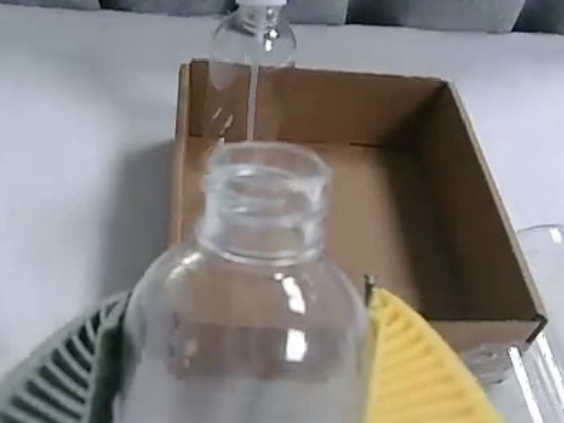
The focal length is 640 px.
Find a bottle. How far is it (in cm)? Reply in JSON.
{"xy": [287, 356], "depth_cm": 10.1}
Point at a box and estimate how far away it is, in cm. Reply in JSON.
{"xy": [427, 223], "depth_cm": 40.0}
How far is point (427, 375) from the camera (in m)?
0.101
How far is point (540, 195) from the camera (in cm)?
42.8
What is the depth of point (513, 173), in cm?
44.1
